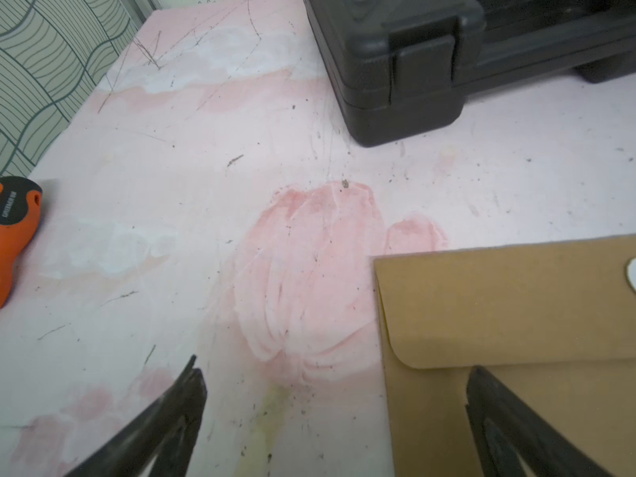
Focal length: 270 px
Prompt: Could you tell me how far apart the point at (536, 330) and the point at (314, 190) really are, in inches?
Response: About 4.9 in

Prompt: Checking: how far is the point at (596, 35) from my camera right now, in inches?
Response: About 5.3 in

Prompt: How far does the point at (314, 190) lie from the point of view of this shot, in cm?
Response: About 16.3 cm

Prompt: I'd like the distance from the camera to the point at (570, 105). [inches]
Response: About 6.0 in

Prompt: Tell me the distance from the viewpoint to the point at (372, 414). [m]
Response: About 0.105 m

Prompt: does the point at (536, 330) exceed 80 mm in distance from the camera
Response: Yes

